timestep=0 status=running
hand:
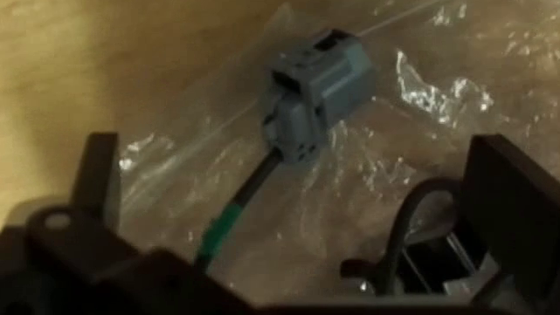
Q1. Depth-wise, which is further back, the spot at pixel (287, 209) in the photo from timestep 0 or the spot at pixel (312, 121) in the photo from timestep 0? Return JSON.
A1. {"answer": "spot at pixel (287, 209) in the photo from timestep 0"}

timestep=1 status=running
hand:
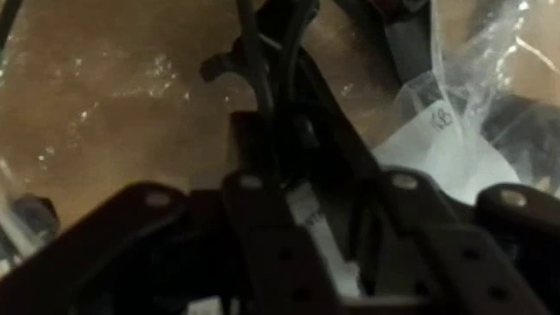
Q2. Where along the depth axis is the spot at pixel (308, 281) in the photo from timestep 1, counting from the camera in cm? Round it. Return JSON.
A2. {"answer_cm": 9}

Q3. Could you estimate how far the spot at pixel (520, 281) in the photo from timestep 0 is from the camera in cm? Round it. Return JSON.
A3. {"answer_cm": 15}

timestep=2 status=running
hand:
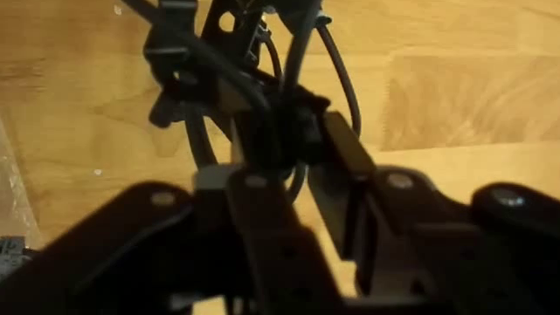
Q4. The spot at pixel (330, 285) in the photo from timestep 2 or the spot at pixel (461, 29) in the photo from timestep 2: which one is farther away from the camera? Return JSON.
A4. {"answer": "spot at pixel (461, 29) in the photo from timestep 2"}

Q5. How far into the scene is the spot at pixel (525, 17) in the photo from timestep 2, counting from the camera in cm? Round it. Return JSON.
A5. {"answer_cm": 57}

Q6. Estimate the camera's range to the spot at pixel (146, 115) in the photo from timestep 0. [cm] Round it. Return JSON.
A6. {"answer_cm": 19}

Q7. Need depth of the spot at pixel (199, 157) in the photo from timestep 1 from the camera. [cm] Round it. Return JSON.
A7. {"answer_cm": 22}

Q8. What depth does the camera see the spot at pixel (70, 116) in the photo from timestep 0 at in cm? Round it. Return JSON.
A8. {"answer_cm": 18}

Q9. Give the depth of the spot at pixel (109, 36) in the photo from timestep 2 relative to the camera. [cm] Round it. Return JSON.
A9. {"answer_cm": 40}

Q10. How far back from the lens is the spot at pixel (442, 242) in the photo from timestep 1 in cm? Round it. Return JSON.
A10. {"answer_cm": 11}

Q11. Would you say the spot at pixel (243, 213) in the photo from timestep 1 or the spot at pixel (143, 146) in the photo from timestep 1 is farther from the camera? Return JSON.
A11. {"answer": "spot at pixel (143, 146) in the photo from timestep 1"}

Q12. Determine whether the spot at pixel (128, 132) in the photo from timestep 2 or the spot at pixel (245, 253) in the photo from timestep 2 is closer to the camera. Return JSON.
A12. {"answer": "spot at pixel (245, 253) in the photo from timestep 2"}

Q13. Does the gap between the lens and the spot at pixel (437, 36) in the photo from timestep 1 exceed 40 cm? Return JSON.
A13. {"answer": false}

